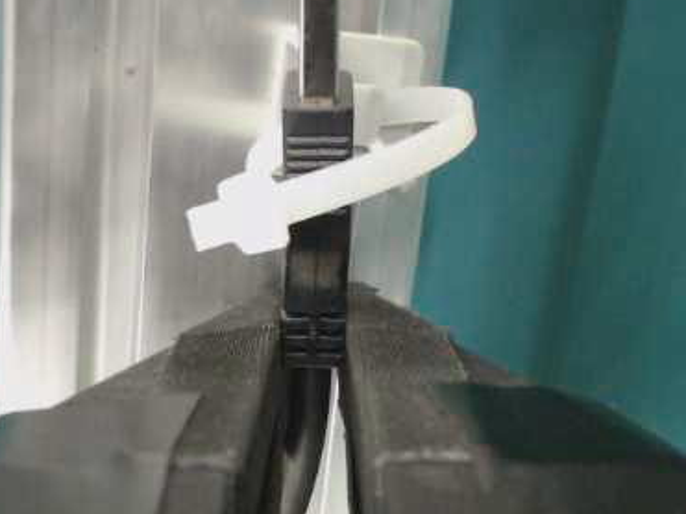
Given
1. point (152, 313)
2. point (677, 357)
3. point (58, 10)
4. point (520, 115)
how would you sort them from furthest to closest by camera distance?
point (677, 357) → point (520, 115) → point (152, 313) → point (58, 10)

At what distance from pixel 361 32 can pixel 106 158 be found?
38 mm

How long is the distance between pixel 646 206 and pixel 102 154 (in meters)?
0.107

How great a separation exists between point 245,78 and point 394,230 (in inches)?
1.28

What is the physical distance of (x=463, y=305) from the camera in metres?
0.216

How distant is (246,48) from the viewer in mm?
158

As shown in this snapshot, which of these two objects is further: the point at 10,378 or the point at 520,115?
the point at 520,115

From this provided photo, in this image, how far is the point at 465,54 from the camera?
0.201 metres

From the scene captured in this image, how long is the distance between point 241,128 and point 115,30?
0.021 metres

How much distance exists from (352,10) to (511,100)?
0.055 meters

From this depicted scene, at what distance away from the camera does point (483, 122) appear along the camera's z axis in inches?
8.12

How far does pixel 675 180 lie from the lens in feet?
0.727

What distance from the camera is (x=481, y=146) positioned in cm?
20.8

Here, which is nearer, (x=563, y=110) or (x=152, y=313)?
(x=152, y=313)

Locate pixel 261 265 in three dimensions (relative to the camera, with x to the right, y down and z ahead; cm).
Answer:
(-1.2, 0.1, 17.2)

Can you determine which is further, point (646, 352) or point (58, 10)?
point (646, 352)

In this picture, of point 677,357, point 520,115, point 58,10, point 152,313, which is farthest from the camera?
point 677,357

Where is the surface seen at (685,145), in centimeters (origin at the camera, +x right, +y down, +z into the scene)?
(6.2, -2.0, 22.0)

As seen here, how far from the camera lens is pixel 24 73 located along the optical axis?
0.151 meters

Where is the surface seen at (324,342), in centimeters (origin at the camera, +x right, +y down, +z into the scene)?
(-0.2, 1.0, 14.5)

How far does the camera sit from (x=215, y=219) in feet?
0.490

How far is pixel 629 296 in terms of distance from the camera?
0.742 feet
